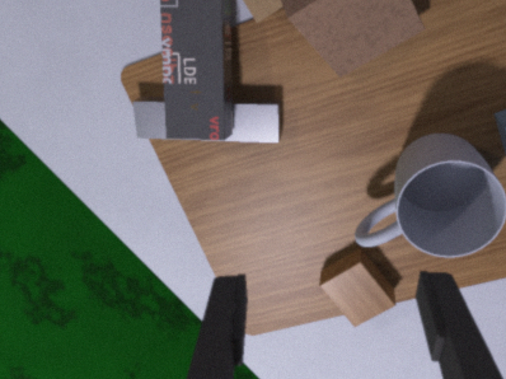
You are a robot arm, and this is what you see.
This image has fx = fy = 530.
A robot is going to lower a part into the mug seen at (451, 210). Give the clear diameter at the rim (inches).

2.9

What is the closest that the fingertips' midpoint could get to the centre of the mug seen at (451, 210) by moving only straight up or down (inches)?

4.7

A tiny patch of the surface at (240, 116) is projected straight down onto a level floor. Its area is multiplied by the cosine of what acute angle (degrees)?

0

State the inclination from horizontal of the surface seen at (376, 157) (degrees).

0

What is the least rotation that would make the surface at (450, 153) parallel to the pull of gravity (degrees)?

1

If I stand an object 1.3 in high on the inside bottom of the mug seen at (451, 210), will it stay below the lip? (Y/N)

Y.

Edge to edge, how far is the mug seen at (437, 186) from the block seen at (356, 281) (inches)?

1.2

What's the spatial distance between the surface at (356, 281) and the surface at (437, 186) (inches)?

4.2

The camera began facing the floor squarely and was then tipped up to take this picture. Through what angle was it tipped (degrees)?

28

